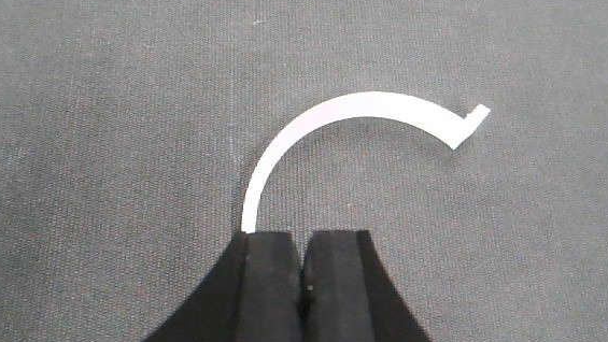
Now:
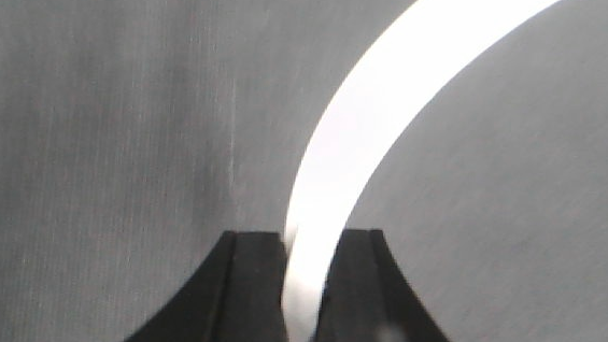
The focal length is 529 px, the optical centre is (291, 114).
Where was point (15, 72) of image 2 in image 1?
[48, 70]
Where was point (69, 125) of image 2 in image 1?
[93, 112]
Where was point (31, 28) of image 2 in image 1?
[62, 35]
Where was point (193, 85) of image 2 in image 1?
[197, 77]
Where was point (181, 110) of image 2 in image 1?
[187, 97]
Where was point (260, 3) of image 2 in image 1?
[252, 12]
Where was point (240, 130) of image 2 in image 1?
[238, 112]
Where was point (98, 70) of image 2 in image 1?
[118, 67]
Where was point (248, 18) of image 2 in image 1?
[242, 24]
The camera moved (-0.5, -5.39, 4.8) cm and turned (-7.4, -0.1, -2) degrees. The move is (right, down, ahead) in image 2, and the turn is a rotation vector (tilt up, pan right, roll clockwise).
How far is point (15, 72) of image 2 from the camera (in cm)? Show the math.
Match in image 1: (48, 70)
Lens distortion: small
Corrected for the turn = (48, 70) rotated by (7.4, 0.1, 2) degrees = (47, -9)
Disparity in y = -9 - 72 = -81 px
Pixels from centre = -9 - 114 = -123 px
Depth = (focal length × move down - pixels from centre × move ahead) / disparity = (529 × (-5.39) - (-123) × 4.8) / (-81) = (-2851.31 - (-590.4)) / (-81) = -2260.91 / (-81) = 27.9 cm
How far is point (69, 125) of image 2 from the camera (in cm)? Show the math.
Match in image 1: (93, 112)
Lens distortion: small
Corrected for the turn = (93, 112) rotated by (7.4, 0.1, 2) degrees = (94, 36)
Disparity in y = 36 - 125 = -89 px
Pixels from centre = 36 - 114 = -78 px
Depth = (focal length × move down - pixels from centre × move ahead) / disparity = (529 × (-5.39) - (-78) × 4.8) / (-89) = (-2851.31 - (-374.4)) / (-89) = -2476.91 / (-89) = 27.8 cm
